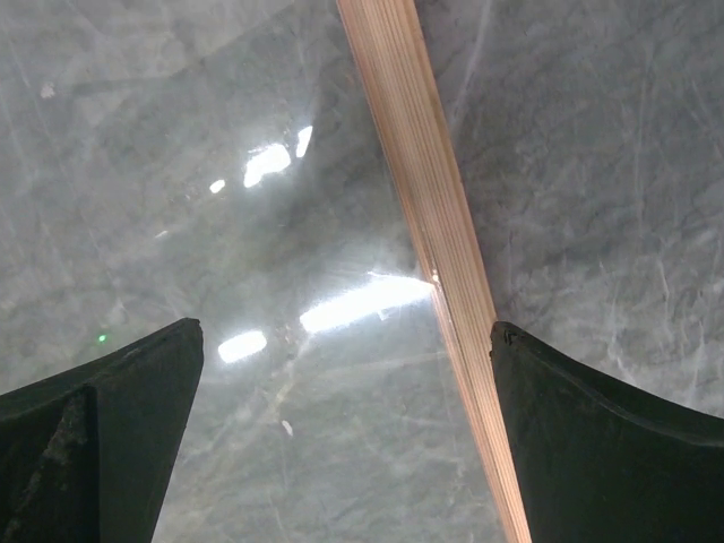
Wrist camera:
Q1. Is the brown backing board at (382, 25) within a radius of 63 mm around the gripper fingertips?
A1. No

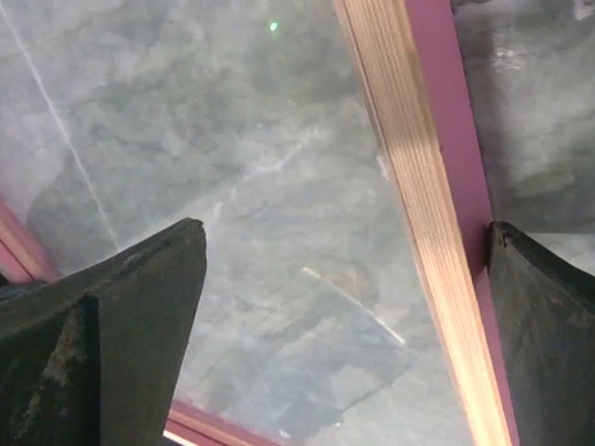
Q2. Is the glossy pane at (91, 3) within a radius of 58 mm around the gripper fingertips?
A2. No

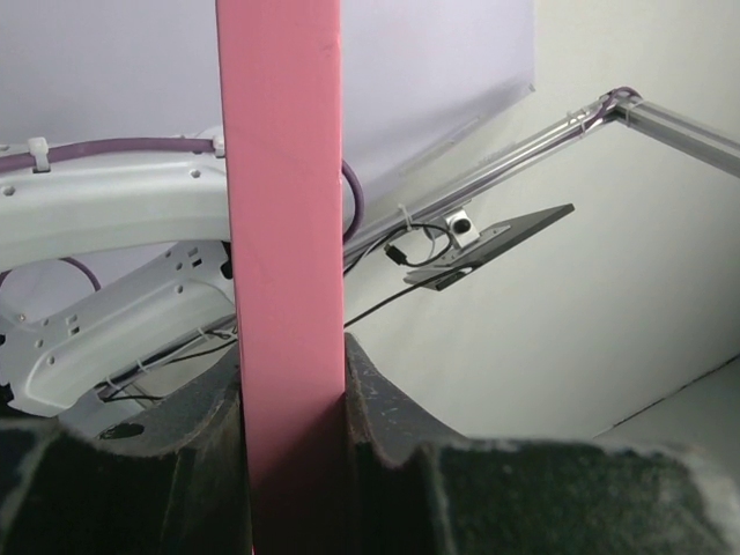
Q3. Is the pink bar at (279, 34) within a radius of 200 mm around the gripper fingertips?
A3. Yes

